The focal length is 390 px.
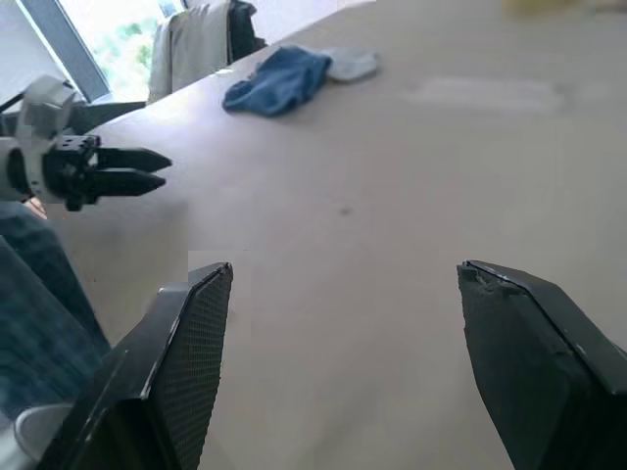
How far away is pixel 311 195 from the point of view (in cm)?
30.8

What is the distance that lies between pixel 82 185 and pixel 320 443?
312 mm

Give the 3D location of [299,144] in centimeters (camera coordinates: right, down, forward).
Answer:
(-0.9, -9.1, 39.0)

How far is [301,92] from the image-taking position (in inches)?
19.32

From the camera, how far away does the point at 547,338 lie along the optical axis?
6.3 cm

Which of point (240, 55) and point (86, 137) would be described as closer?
point (86, 137)

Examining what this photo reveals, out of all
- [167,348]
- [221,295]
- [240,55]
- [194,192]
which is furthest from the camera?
[240,55]

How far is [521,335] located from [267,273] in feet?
0.635

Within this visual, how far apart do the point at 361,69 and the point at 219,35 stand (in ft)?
2.254

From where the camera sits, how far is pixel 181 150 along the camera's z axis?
0.485m

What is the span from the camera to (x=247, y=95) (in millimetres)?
542

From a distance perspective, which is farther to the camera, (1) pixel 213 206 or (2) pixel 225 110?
(2) pixel 225 110

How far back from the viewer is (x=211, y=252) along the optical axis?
29.1 centimetres

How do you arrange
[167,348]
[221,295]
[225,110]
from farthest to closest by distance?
[225,110] → [221,295] → [167,348]

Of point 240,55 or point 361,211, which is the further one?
point 240,55

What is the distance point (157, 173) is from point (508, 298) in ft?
1.430

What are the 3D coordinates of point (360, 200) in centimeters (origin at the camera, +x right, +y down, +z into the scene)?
(3.8, -2.5, 28.0)

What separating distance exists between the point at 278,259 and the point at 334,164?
116 mm

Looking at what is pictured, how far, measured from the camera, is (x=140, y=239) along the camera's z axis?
13.48 inches

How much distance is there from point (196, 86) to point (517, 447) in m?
0.778

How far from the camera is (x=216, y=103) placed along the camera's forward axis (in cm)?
60.4

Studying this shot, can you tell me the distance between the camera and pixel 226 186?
0.369 m

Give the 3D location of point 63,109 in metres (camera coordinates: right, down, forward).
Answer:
(-0.207, -0.107, 0.322)
